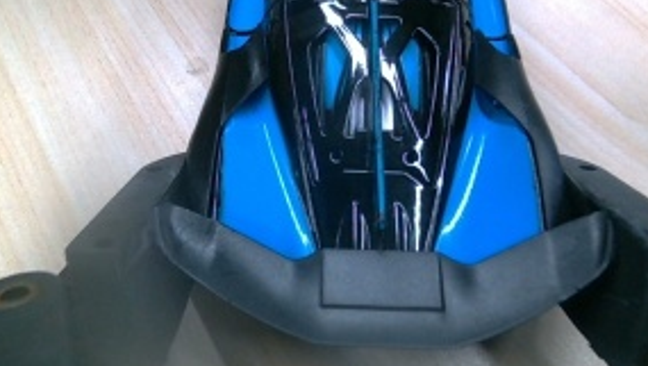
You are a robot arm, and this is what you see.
Question: Depth of the surface at <285, 212> from the viewer? Give it in cm. Reply in plain English.
Answer: It's roughly 8.0 cm from the lens.

Question: Can you measure the surface at <135, 67> to the surface at <253, 244>? Give it in cm. Reply in plain English.
Answer: It comes to 8.6 cm.

Question: Looking at this photo, what's the depth of the surface at <478, 119>? Give it in cm. Reply in plain English.
Answer: The depth is 9.0 cm.

Question: Depth of the surface at <253, 244> from the viewer? Give it in cm. Reply in plain English.
Answer: About 6.5 cm from the camera.

Question: How far off is the surface at <278, 192> from whoever took this picture? Give it in cm. Reply in plain English.
Answer: Close to 8.2 cm.

Question: Camera distance of the surface at <485, 51>? Give it in cm. Reply in plain English.
Answer: 9.5 cm, roughly.

